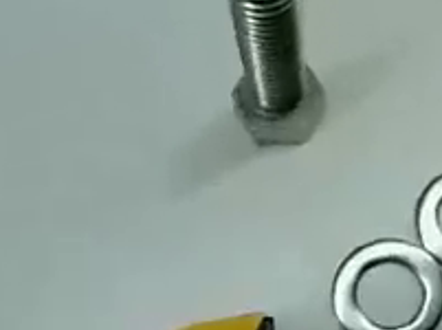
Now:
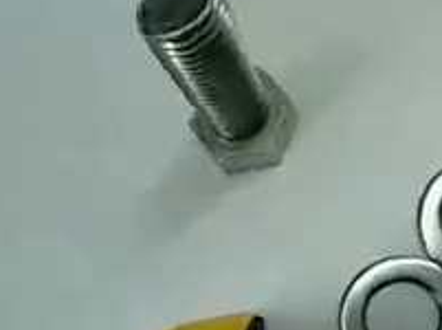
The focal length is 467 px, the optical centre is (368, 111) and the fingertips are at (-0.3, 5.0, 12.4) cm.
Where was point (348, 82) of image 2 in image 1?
[373, 87]
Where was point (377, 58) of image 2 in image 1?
[402, 71]
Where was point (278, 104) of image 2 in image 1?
[312, 91]
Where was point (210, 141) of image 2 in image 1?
[247, 110]
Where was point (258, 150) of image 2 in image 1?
[292, 125]
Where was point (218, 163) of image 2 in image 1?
[251, 132]
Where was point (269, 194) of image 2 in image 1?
[290, 169]
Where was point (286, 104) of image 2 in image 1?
[320, 93]
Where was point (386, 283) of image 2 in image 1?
[377, 262]
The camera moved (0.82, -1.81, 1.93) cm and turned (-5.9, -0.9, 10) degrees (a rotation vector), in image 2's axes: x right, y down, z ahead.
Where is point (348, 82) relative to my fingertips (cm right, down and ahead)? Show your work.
Same point in image 1: (373, 87)
Lens distortion: small
Corrected for the turn = (373, 87) rotated by (5.9, 0.9, -10) degrees = (372, 37)
Shift in y = 37 - 82 = -45 px
Pixels from centre = 37 - 111 = -74 px
Depth = (focal length * move down - pixels from centre * move ahead) / shift = (467 * (-1.81) - (-74) * 1.93) / (-45) = (-845.27 - (-142.82)) / (-45) = -702.45 / (-45) = 15.6 cm
Right of the camera = (x - centre x) * depth / focal length = (348 - 368) * 15.6 / 467 = -0.7 cm
Down from the camera = (y - centre y) * depth / focal length = (82 - 111) * 15.6 / 467 = -1.0 cm
Offset = (right, down, depth) - fingertips = (-0.7, -1.0, 15.6) - (-0.3, 5.0, 12.4) = (-0.4, -6.0, 3.2) cm
Between the fingers? no
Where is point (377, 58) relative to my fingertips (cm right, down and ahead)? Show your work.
Same point in image 1: (402, 71)
Lens distortion: small
Corrected for the turn = (402, 71) rotated by (5.9, 0.9, -10) degrees = (398, 16)
Shift in y = 16 - 58 = -42 px
Pixels from centre = 16 - 111 = -95 px
Depth = (focal length * move down - pixels from centre * move ahead) / shift = (467 * (-1.81) - (-95) * 1.93) / (-42) = (-845.27 - (-183.35)) / (-42) = -661.92 / (-42) = 15.8 cm
Right of the camera = (x - centre x) * depth / focal length = (377 - 368) * 15.8 / 467 = 0.3 cm
Down from the camera = (y - centre y) * depth / focal length = (58 - 111) * 15.8 / 467 = -1.8 cm
Offset = (right, down, depth) - fingertips = (0.3, -1.8, 15.8) - (-0.3, 5.0, 12.4) = (0.6, -6.8, 3.4) cm
Between the fingers? no
